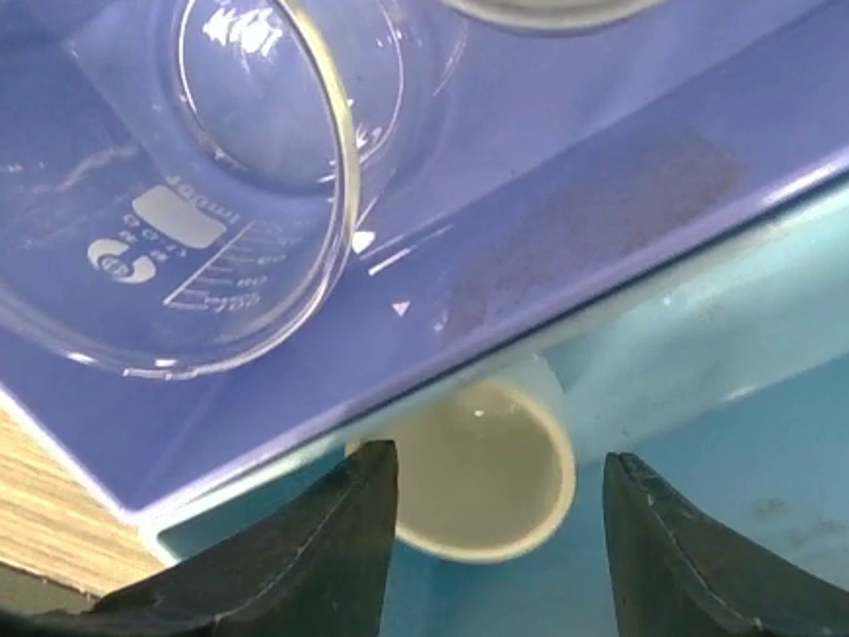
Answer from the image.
The gap from the gripper tips to the small white cup at x=489, y=466 is around 0.01 metres.
